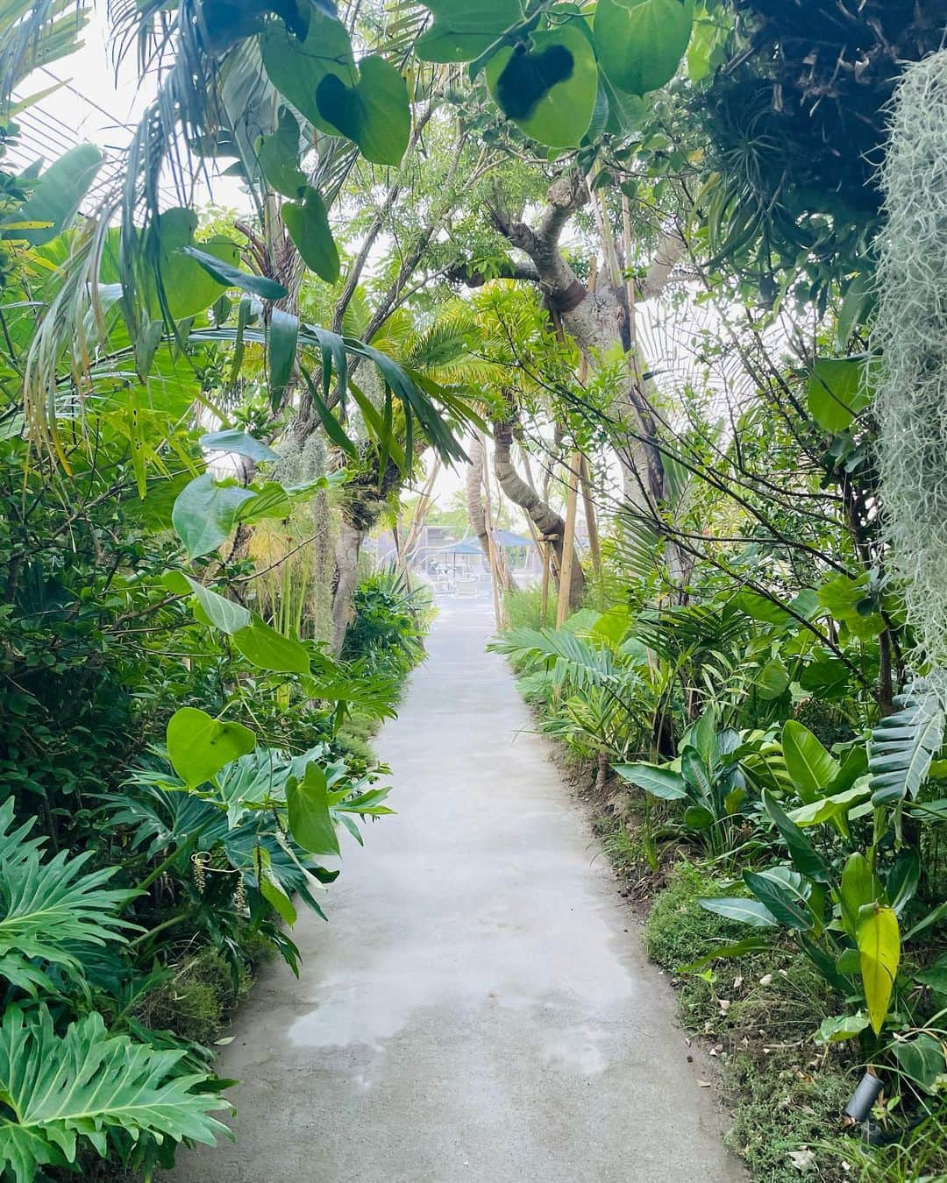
line length the point at (x=704, y=52) to the philodendron leaf located at (x=879, y=960) (cm) ... 272
the point at (x=836, y=74)–the point at (x=340, y=80) distance (cm) ... 118
camera depth of the philodendron leaf located at (x=879, y=960) (cm) ... 308
camera-to-point at (x=943, y=18) distance (cm) ... 210
the point at (x=340, y=80) distance from lens (cm) ... 173
the point at (x=704, y=52) depth (cm) ... 242
the point at (x=836, y=74) z distance from camera (cm) ... 218
